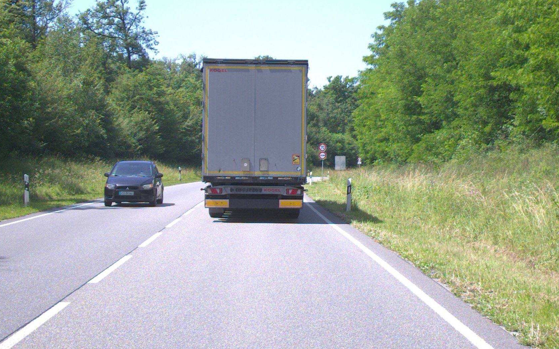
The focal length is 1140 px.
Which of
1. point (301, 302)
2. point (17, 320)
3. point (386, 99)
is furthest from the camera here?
point (386, 99)

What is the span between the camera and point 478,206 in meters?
25.8

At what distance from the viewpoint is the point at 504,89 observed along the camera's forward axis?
49.1 metres

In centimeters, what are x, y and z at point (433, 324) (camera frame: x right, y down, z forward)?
(144, 139, 1065)

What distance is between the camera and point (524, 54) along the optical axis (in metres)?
41.0

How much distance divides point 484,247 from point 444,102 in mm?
36949

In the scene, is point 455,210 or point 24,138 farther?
point 24,138

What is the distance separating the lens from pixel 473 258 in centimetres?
1767

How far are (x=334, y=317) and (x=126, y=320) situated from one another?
77.7 inches

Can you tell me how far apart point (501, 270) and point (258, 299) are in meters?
4.54

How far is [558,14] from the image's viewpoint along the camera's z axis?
32624mm

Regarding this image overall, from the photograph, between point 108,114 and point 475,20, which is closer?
point 475,20

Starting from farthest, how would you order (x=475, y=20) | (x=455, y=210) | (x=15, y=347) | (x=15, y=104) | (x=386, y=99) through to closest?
(x=386, y=99) > (x=15, y=104) > (x=475, y=20) > (x=455, y=210) > (x=15, y=347)

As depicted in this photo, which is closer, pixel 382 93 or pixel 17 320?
pixel 17 320

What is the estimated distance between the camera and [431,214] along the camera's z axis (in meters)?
27.9

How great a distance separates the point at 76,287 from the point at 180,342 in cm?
425

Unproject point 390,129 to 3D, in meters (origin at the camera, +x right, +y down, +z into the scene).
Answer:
(7.26, -2.94, 74.63)

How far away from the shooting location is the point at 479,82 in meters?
45.6

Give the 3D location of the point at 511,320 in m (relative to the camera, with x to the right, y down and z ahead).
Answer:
(2.17, 1.36, 10.69)

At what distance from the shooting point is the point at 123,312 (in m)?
11.2

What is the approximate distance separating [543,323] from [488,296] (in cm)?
267

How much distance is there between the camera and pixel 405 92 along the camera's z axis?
64.6m

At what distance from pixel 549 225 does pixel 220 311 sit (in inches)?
314
